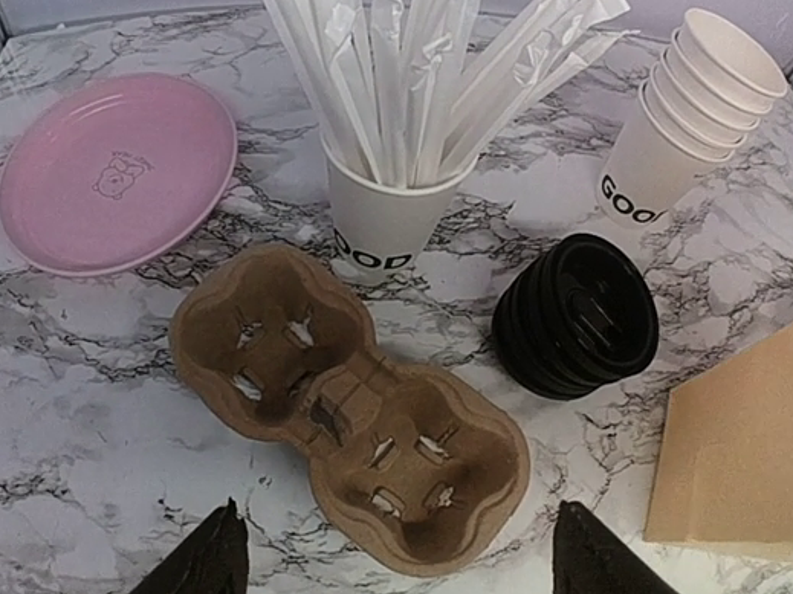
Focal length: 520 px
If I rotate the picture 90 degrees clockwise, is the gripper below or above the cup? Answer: above
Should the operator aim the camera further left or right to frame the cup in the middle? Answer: right
